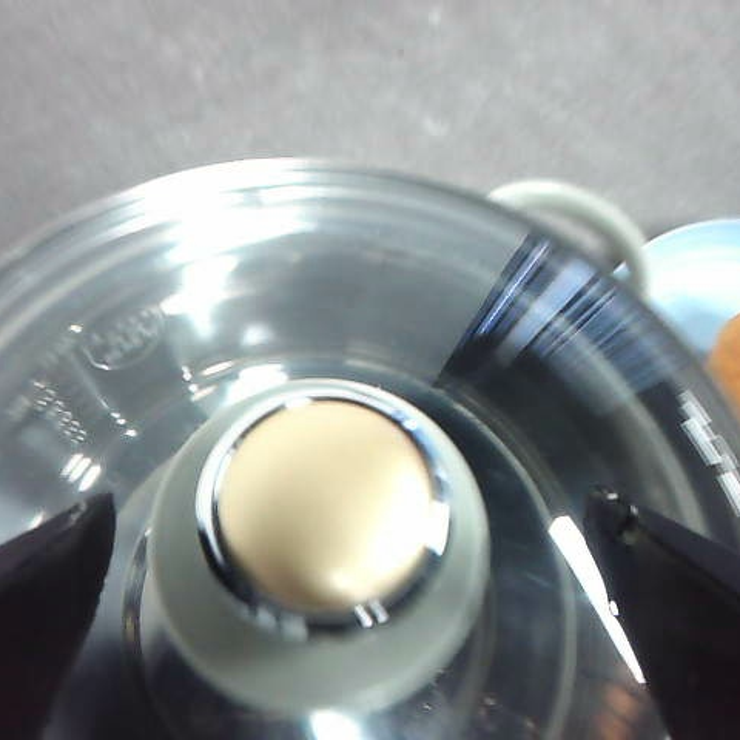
> Camera distance of the pale green knob at pixel (329, 509)?
[A] 0.08 metres
[B] 0.03 metres
[C] 0.13 metres
[D] 0.05 metres
[C] 0.13 metres
